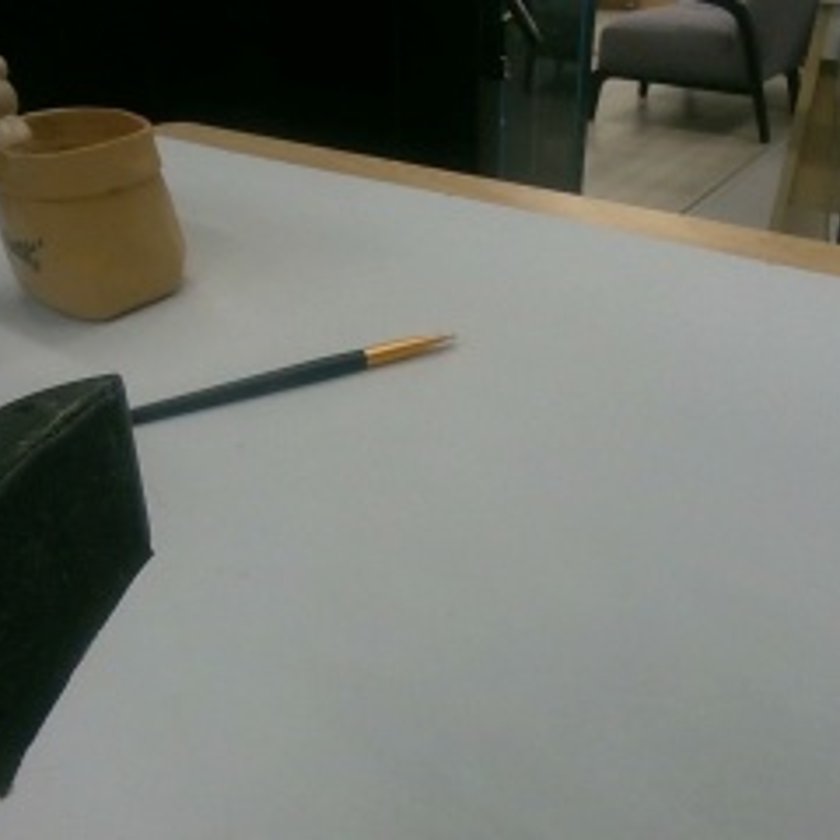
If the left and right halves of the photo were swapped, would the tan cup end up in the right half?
yes
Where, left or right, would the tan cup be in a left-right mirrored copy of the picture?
right
